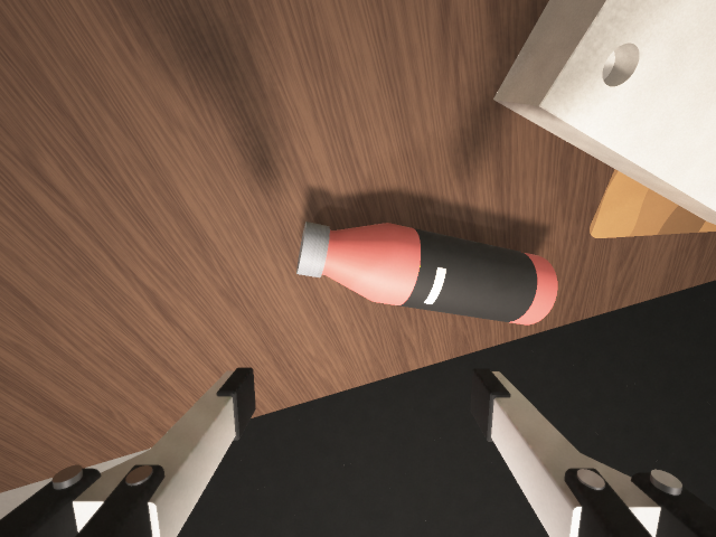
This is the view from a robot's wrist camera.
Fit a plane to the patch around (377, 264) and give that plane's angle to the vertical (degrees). 59
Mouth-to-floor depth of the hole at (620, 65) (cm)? 1.2
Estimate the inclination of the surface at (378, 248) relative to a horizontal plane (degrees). 51
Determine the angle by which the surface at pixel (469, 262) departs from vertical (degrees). 39
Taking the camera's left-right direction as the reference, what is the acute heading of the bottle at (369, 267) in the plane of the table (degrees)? 16
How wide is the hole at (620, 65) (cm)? 1.5
